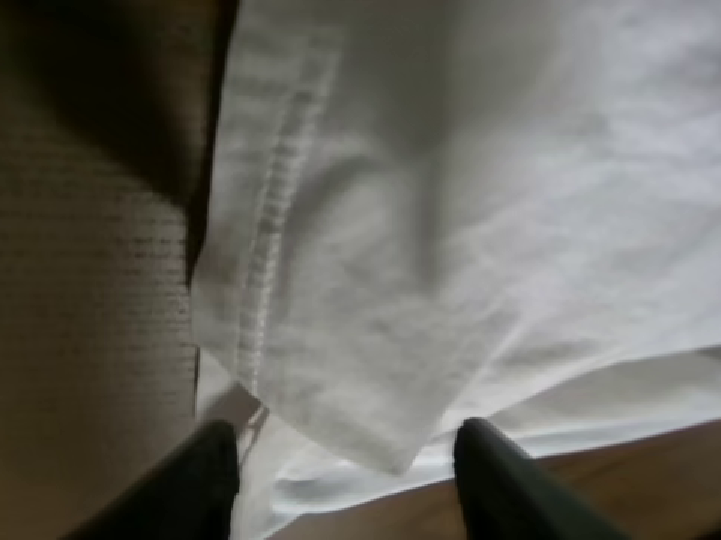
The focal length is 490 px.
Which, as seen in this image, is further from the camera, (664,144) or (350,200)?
(664,144)

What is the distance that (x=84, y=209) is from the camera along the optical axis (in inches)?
4.00

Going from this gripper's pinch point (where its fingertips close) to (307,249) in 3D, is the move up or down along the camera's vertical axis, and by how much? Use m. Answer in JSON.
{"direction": "up", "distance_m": 0.038}

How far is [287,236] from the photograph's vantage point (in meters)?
0.097

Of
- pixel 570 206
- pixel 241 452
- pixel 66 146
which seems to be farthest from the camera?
pixel 241 452

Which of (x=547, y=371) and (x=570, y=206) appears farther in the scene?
(x=547, y=371)

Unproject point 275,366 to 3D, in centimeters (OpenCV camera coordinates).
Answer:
(-1.9, 2.1, 10.6)

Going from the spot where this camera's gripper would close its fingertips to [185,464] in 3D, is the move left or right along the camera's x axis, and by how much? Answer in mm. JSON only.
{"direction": "left", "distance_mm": 22}

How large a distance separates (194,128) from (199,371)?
0.072 metres

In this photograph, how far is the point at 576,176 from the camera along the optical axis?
0.114 metres

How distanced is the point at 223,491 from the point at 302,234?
0.161 feet

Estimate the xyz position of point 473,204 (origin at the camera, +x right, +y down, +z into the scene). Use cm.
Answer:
(2.4, -1.4, 10.6)

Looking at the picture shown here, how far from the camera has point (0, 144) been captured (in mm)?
89

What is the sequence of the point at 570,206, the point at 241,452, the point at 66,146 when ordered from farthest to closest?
the point at 241,452 > the point at 570,206 > the point at 66,146

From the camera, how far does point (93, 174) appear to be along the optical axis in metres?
0.098

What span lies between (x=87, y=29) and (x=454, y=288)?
0.088 m

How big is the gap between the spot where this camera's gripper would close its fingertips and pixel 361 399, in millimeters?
20

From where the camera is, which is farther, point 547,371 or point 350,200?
point 547,371

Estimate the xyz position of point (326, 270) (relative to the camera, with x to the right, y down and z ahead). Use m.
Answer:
(-0.007, 0.000, 0.101)

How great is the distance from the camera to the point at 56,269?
108 mm

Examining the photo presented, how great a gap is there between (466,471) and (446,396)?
0.038m

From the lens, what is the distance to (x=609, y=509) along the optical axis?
0.316 meters

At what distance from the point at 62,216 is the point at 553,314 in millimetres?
119

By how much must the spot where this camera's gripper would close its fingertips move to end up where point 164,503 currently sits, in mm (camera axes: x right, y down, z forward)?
(-21, -4, -34)

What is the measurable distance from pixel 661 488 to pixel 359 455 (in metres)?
0.301

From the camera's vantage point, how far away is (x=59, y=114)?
0.293 feet

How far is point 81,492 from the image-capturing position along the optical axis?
0.515 ft
